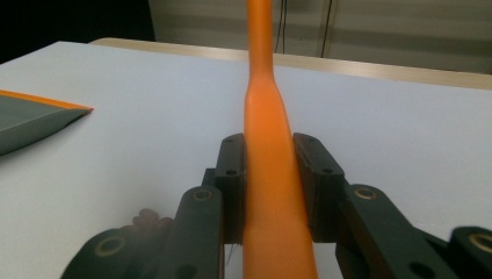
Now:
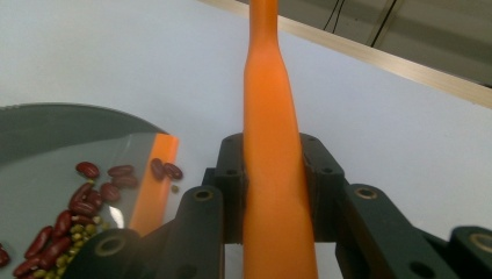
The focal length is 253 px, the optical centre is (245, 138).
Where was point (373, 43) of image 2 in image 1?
[322, 54]
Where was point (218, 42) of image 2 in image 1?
[166, 80]
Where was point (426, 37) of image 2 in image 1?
[364, 40]
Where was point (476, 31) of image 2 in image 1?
[402, 27]
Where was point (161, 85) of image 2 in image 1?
[118, 127]
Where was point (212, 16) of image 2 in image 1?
[159, 61]
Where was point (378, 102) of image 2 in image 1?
[315, 97]
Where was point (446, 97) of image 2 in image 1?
[372, 80]
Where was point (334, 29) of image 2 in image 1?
[284, 50]
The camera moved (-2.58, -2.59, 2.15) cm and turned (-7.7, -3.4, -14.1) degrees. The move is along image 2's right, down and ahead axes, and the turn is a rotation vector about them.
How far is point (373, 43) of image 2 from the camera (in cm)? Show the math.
Match in image 1: (322, 54)
Lens distortion: small
Without the rotation = (322, 54) rotated by (7.7, 3.4, 14.1) degrees = (367, 38)
Disparity in x = 367 - 373 = -6 px, too small to triangulate
Depth ≈ 128.0 cm
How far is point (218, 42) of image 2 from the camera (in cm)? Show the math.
Match in image 1: (166, 80)
Lens distortion: small
Without the rotation = (166, 80) rotated by (7.7, 3.4, 14.1) degrees = (200, 28)
Disparity in x = 200 - 218 = -18 px
Pixels from centre = 200 - 245 = -45 px
Depth = (focal length · move right - pixels from centre · move ahead) / disparity = (253 · (-2.58) - (-45) · 2.15) / (-18) = (-652.74 - (-96.75)) / (-18) = -555.99 / (-18) = 30.9 cm
